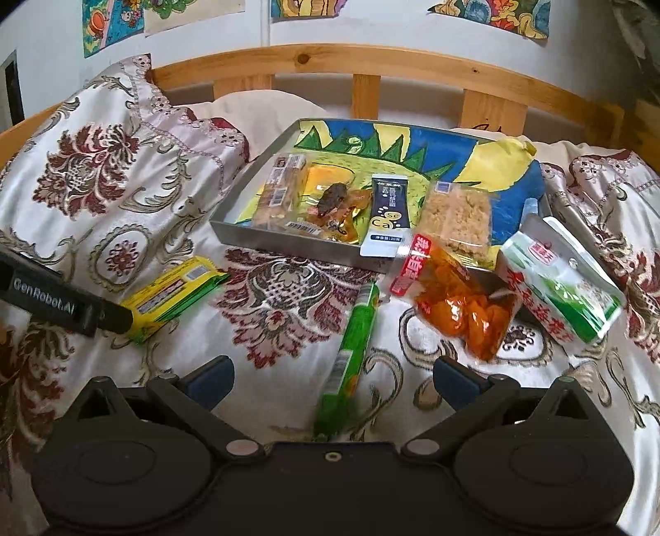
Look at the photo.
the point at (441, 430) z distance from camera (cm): 6
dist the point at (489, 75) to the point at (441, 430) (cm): 54
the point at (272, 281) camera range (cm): 27
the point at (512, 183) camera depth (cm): 34
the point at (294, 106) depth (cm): 45
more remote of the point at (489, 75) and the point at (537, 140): point at (537, 140)
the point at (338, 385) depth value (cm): 18
